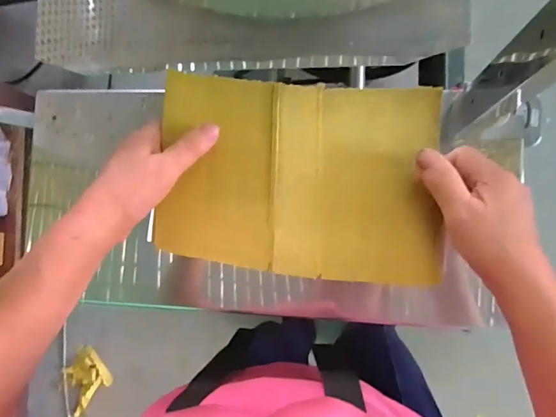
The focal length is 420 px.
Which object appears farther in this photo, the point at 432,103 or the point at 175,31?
the point at 175,31

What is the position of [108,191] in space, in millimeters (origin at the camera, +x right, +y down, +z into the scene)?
(-131, -13, 327)

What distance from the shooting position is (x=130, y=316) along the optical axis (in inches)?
49.91

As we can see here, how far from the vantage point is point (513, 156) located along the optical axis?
44.1 centimetres

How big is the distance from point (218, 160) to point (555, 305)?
27.1cm

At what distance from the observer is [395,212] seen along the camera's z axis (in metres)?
0.343

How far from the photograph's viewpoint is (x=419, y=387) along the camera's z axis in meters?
0.525

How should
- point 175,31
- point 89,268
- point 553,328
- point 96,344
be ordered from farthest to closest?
point 96,344 > point 175,31 > point 89,268 > point 553,328

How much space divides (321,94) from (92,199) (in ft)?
0.668

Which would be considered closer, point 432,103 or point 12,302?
point 12,302

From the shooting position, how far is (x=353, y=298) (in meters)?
0.938

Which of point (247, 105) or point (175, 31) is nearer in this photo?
point (247, 105)

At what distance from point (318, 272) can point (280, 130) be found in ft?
0.406

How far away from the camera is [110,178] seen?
33.5 cm

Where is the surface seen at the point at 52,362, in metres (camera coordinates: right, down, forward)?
(-0.678, 0.462, 1.266)

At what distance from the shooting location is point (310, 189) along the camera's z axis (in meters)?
0.353

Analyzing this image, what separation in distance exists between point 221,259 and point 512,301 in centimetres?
22.2

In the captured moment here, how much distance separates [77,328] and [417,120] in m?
1.231

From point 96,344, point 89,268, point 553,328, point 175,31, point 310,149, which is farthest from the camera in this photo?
point 96,344

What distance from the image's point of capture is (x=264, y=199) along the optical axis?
0.356 metres

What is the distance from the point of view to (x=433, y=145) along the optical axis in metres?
0.346

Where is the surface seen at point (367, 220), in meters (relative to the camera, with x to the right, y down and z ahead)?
(0.073, 0.010, 0.347)

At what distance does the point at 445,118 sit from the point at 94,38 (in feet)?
2.407
